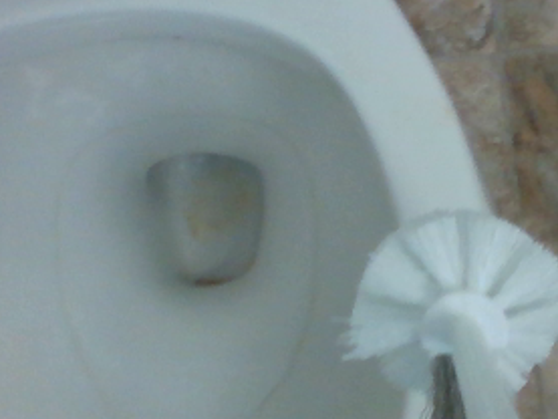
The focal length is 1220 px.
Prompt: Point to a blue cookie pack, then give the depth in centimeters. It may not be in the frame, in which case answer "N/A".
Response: N/A

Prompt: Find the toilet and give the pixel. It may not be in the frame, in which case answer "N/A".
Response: column 123, row 377

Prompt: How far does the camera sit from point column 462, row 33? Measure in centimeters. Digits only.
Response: 96.9

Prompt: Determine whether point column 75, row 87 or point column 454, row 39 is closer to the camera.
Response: point column 75, row 87

